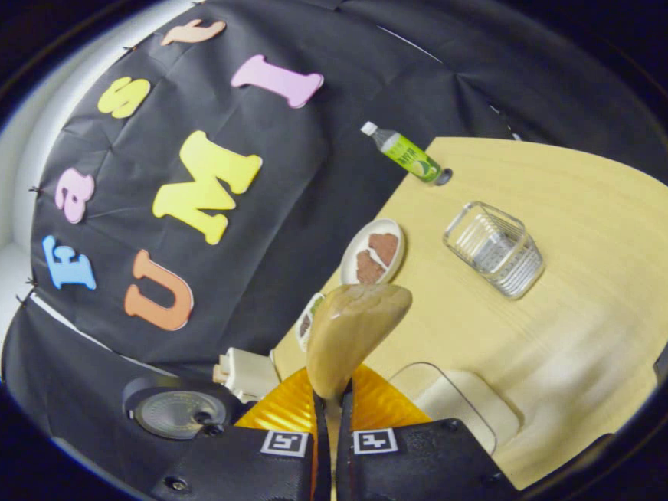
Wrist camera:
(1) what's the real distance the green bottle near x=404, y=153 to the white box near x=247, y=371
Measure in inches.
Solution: Somewhere around 28.9 in.
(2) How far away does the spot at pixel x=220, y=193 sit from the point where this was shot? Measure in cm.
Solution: Roughly 71.5 cm from the viewpoint.
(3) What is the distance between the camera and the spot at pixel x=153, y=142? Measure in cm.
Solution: The spot at pixel x=153, y=142 sits about 59.4 cm away.
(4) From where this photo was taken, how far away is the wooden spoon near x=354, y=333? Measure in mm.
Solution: Its depth is about 83 mm.
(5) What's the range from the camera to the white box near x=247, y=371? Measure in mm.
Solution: I'd estimate 580 mm.
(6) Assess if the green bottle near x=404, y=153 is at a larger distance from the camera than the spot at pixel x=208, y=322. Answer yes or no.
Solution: No.
